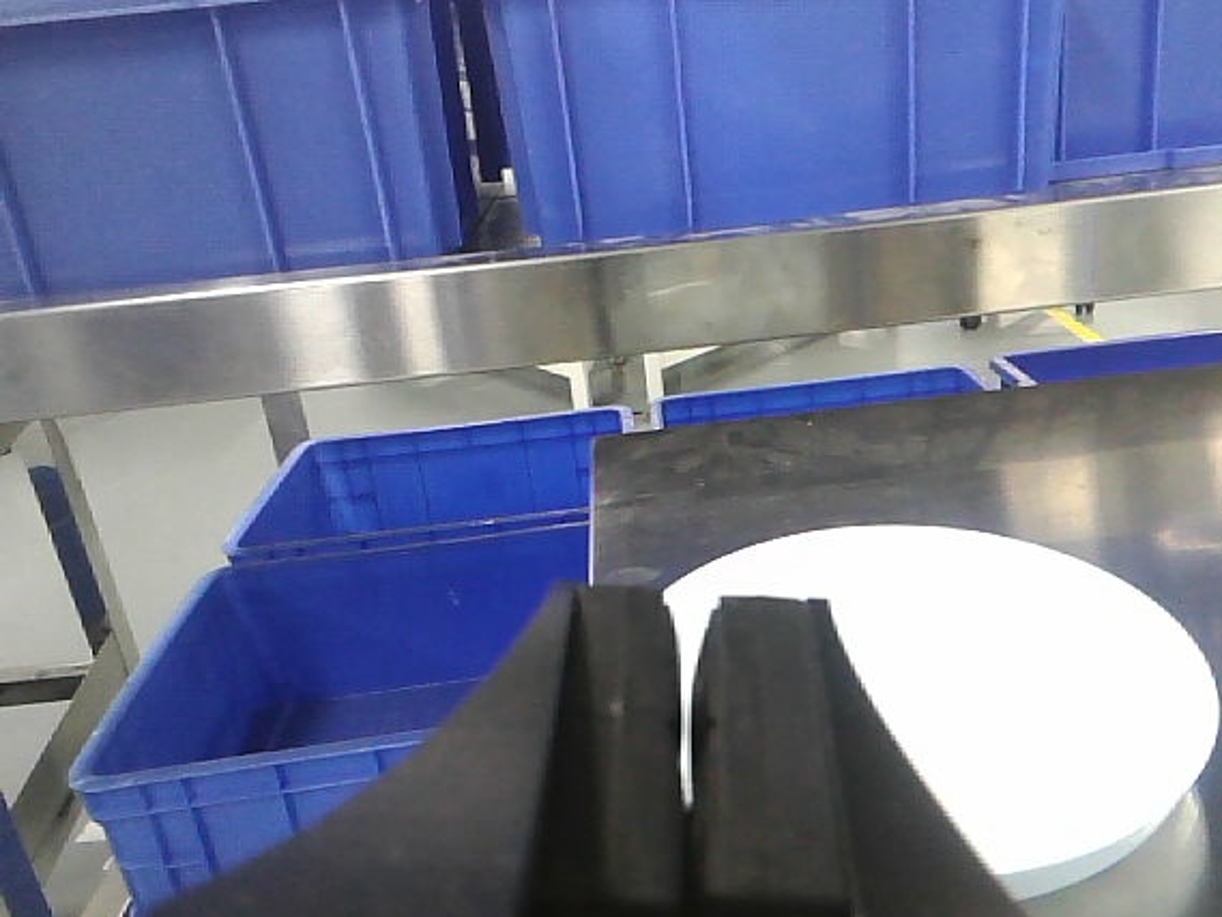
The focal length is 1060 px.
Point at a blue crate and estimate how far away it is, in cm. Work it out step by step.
Location: (684, 95)
Endpoints: (503, 103), (1053, 103)
Size in the image = 1053 - 503 = 550 px
True size ≈ 32.5 cm
Distance = focal length · true size / size in the image = 1060 · 32.5 / 550 = 62.6 cm
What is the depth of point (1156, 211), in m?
0.59
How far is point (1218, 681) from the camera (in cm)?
35.2
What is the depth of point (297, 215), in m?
0.61
